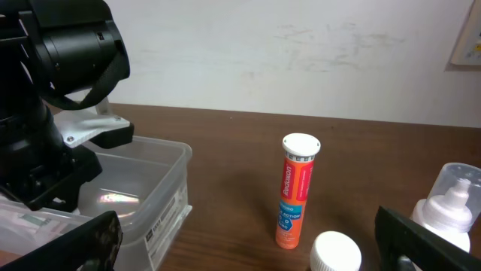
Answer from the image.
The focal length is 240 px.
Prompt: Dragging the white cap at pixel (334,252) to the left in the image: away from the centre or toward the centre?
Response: Toward the centre.

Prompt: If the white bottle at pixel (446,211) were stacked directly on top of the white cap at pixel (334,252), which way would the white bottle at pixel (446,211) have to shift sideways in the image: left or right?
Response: Left.

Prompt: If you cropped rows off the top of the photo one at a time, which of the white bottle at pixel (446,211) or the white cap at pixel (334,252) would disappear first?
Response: The white bottle.

